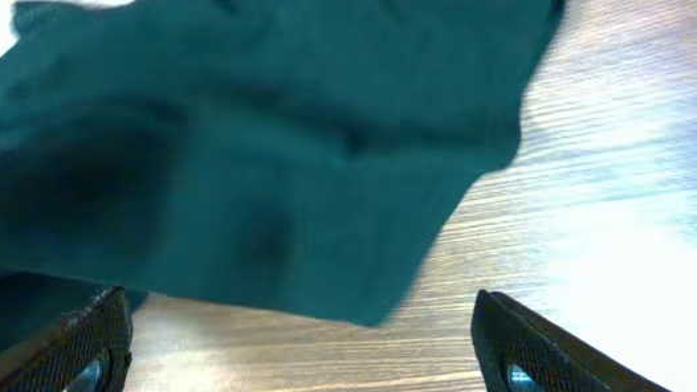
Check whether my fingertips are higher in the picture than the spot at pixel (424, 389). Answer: Yes.
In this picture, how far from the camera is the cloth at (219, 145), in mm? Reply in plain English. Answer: Somewhere near 273 millimetres.
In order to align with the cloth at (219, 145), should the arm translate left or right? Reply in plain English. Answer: It's left for the cloth at (219, 145).
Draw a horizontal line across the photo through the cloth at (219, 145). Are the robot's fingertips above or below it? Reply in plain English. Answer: In the photo, the robot's fingertips are below the cloth at (219, 145).
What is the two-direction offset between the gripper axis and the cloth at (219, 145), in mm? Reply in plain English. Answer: The gripper should go 59 millimetres to the left and 38 millimetres down.
